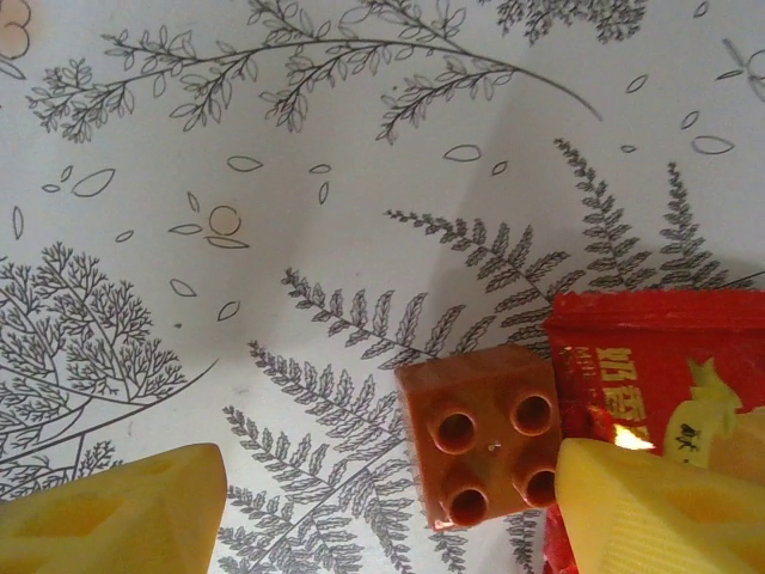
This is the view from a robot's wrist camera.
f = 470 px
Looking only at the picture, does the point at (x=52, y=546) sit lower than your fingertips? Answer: yes
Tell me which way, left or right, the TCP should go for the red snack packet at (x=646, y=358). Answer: right
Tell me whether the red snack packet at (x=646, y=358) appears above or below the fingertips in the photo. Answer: above
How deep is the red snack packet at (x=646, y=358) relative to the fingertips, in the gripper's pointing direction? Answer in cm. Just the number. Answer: 1.2
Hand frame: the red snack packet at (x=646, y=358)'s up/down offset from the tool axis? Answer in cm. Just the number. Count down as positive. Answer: -1.7
